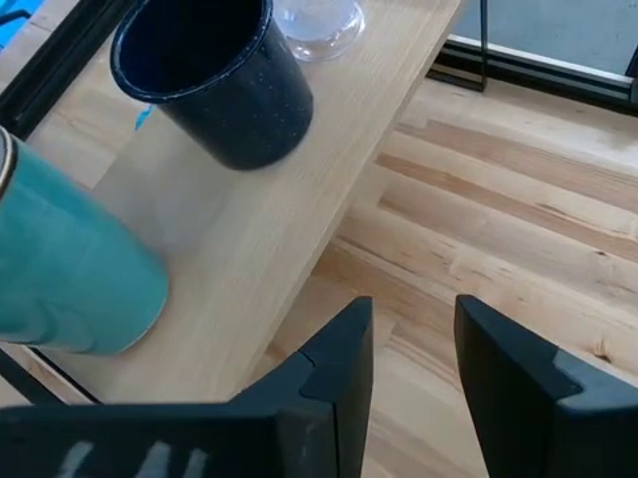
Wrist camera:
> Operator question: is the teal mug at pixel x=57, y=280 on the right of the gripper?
No
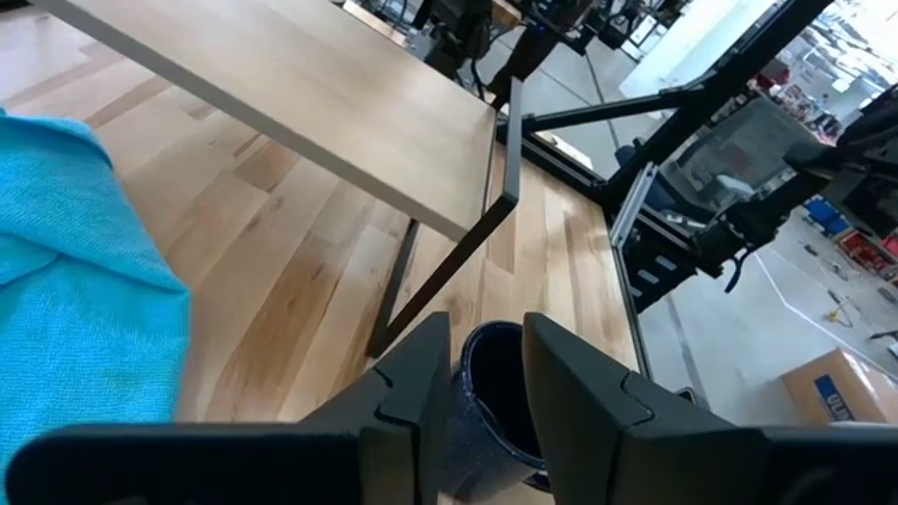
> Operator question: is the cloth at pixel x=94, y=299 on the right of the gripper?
No
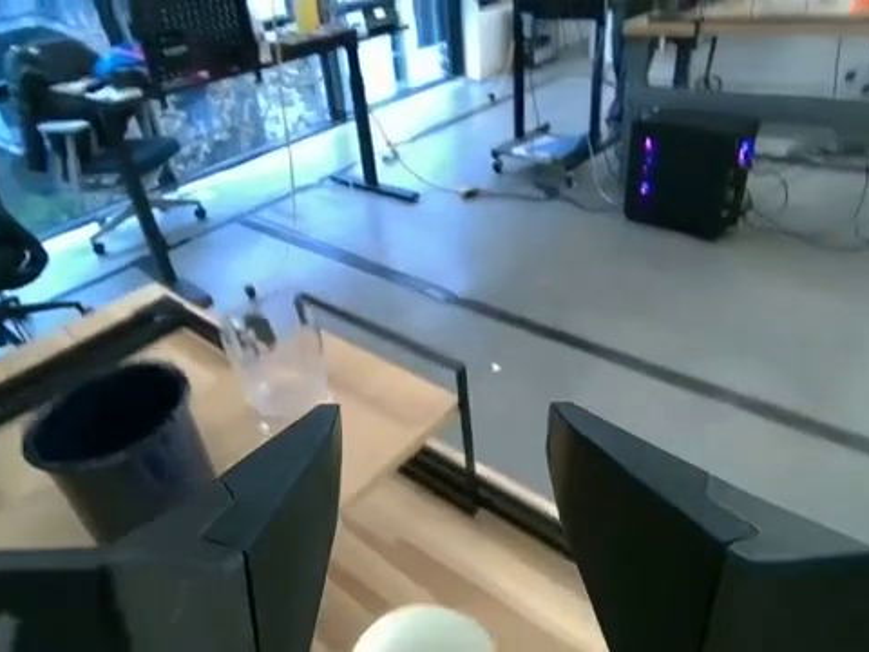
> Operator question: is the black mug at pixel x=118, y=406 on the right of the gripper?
No
